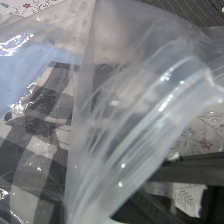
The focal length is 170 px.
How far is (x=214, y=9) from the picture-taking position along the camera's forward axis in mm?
429

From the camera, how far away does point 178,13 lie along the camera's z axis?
0.408 meters

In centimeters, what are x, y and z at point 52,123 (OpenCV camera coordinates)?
(-8.8, 1.7, 24.4)

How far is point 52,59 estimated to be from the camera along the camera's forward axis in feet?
1.000

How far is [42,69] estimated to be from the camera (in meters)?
0.295

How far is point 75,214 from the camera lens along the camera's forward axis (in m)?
0.081

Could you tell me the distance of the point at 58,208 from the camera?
0.276 feet

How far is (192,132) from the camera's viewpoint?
0.346 metres

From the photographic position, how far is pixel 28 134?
0.238 m

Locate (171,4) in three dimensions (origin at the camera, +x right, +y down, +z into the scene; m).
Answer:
(0.114, -0.208, 0.410)

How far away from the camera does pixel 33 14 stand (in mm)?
363
